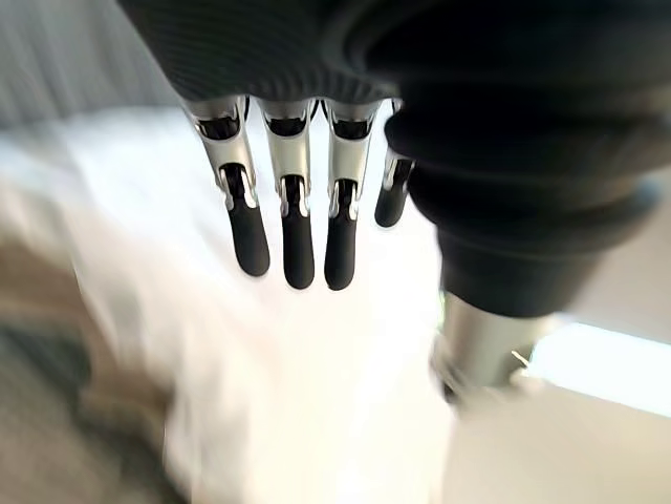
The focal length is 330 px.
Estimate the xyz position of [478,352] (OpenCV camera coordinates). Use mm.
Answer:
(64, 38, 155)

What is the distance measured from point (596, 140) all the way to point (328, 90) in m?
0.065

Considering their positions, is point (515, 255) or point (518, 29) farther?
point (515, 255)

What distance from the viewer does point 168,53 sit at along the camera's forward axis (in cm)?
7.8

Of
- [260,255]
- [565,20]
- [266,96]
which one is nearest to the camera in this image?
[565,20]

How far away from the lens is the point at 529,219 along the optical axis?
100mm

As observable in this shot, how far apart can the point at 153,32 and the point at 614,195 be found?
0.410ft

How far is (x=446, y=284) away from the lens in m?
0.145

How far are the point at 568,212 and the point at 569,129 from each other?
28 millimetres

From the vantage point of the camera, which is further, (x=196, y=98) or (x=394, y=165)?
(x=394, y=165)

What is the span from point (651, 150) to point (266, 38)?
3.71 inches

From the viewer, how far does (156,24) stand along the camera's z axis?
72mm

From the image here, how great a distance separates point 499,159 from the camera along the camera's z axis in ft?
0.283

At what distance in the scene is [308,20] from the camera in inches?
2.54

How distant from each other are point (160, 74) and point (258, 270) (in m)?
0.680

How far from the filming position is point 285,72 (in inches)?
3.07

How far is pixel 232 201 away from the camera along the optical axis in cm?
13.5

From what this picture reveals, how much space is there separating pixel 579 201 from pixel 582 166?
1.4cm

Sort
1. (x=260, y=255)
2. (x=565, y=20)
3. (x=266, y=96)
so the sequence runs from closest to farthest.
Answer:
1. (x=565, y=20)
2. (x=266, y=96)
3. (x=260, y=255)

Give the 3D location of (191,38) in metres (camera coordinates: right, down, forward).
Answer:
(-0.034, -0.052, 0.074)

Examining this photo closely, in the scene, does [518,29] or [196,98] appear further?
[196,98]

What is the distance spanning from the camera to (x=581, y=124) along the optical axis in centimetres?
7.7

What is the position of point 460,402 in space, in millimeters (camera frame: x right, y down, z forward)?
(66, 74, 184)
